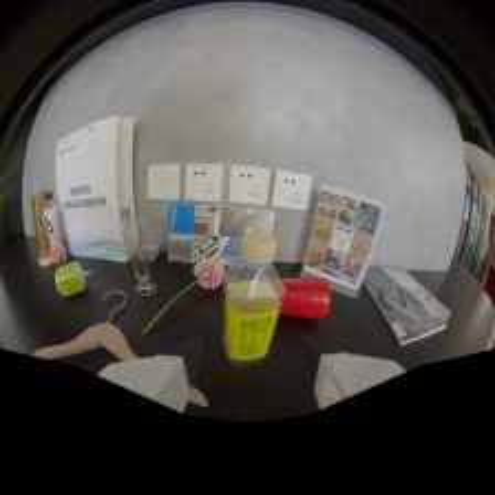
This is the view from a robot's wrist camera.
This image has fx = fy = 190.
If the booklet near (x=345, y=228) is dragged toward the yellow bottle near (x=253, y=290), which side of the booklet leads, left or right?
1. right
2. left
2
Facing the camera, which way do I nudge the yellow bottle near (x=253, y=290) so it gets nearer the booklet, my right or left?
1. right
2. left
2
